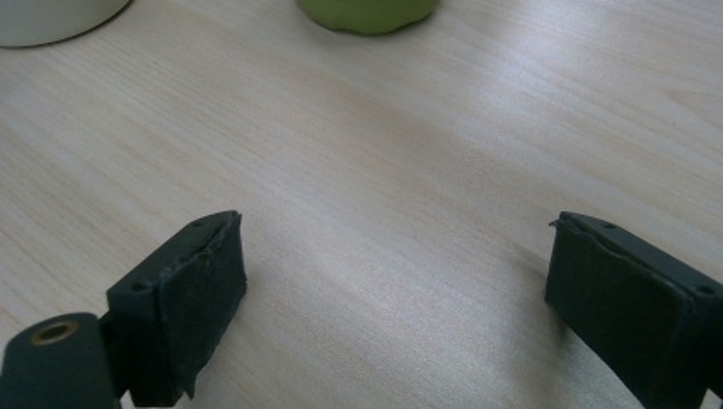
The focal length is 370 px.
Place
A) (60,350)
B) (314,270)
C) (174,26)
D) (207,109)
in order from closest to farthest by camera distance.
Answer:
(60,350) → (314,270) → (207,109) → (174,26)

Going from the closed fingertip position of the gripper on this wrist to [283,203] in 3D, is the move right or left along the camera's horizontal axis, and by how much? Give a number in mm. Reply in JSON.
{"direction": "left", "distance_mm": 33}

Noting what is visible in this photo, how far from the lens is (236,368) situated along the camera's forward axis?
0.093 metres

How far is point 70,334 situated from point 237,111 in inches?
3.76

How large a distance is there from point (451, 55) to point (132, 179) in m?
0.124

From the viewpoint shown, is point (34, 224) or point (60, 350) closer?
point (60, 350)

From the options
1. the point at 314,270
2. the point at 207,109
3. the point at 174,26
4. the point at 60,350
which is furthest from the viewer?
the point at 174,26

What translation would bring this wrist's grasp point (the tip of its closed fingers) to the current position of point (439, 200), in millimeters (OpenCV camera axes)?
(16, -8, 4)

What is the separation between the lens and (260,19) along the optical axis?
157 mm

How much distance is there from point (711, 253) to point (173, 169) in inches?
6.57

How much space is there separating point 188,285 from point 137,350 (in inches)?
0.48

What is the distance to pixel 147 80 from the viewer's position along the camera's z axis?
0.140m

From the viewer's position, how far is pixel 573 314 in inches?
3.01

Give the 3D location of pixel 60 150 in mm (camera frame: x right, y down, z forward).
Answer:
(-102, -18, 125)

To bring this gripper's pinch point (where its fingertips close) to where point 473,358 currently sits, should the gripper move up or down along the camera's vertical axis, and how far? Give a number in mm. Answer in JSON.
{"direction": "down", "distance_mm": 33}

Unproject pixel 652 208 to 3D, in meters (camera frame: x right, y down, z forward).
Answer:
(0.091, 0.001, 0.114)

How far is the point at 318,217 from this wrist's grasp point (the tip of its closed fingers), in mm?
22

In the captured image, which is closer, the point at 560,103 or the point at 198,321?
the point at 198,321

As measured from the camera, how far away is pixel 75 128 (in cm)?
13.0

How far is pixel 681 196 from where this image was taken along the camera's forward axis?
11.6 centimetres

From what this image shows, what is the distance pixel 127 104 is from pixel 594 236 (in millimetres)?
151

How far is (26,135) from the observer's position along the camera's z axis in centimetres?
12.8

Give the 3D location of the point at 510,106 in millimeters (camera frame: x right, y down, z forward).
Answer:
(54, -35, 134)

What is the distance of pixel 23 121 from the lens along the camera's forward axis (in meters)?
0.131

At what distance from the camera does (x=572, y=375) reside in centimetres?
9.2

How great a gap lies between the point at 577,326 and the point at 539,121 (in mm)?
79

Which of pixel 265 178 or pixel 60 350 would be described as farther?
pixel 265 178
